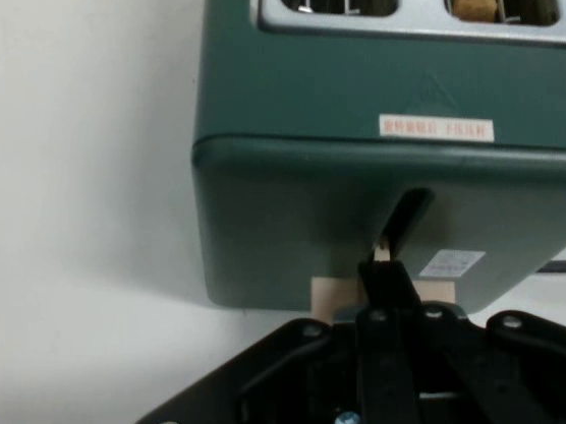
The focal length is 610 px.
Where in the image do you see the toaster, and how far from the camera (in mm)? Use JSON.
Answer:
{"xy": [362, 204], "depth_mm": 179}

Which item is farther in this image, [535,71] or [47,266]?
[47,266]

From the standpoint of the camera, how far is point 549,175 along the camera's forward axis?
167 millimetres

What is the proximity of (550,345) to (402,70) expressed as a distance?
81mm

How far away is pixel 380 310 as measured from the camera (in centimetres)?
15.1

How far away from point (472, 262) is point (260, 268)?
0.079 metres

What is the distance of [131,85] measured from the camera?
351 millimetres

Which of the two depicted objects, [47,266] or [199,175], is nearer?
[199,175]

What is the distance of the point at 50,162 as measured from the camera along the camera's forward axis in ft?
1.077

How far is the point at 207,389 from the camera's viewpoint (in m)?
0.121

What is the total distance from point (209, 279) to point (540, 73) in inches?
5.86

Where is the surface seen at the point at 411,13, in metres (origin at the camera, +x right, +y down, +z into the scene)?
(0.037, -0.057, 0.179)

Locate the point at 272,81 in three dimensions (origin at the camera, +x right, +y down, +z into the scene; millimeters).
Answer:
(-3, -35, 167)

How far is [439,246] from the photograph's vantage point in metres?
0.210

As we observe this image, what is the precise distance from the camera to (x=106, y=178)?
32.7 cm

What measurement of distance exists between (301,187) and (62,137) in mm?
209

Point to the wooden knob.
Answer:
[328,293]

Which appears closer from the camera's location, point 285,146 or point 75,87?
point 285,146

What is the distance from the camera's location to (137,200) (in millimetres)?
323
